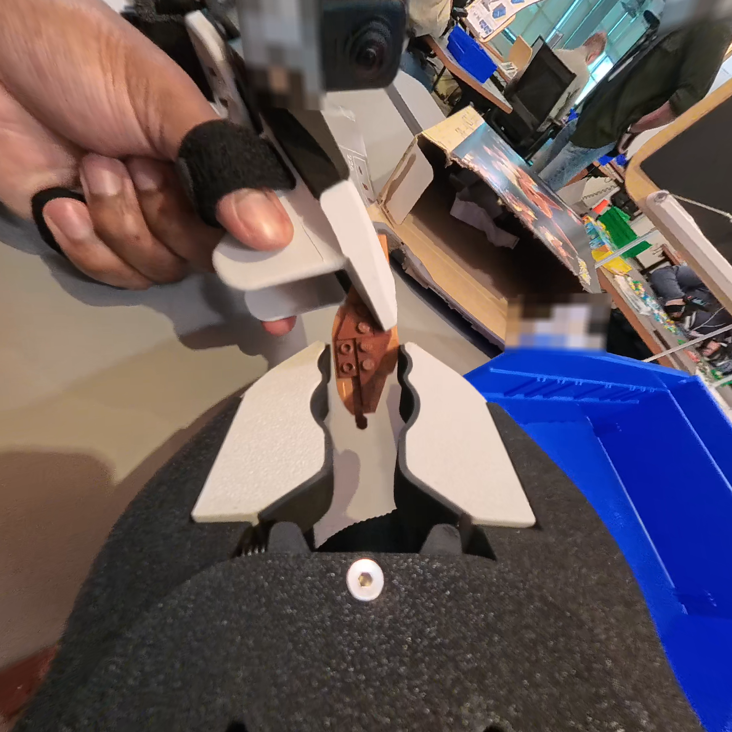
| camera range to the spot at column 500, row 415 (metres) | 0.090 |
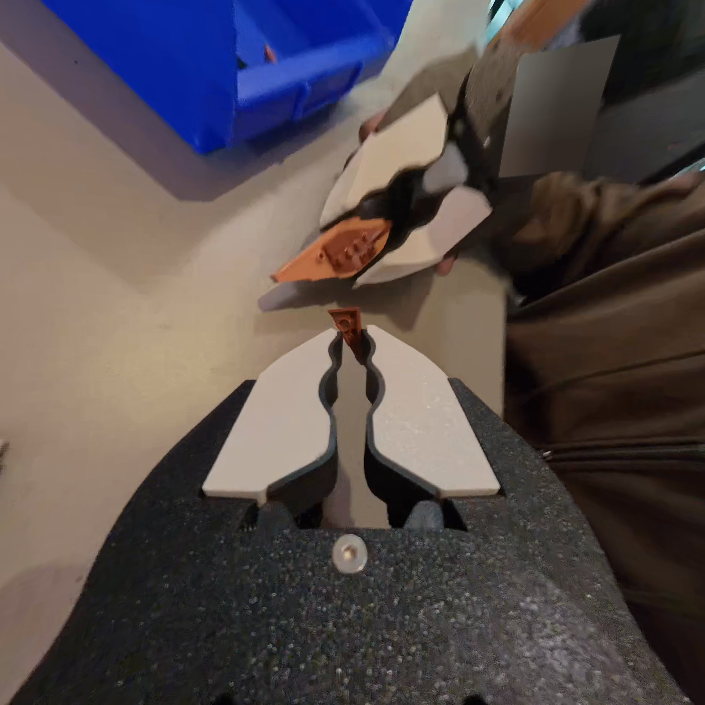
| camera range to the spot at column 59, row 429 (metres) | 0.110 |
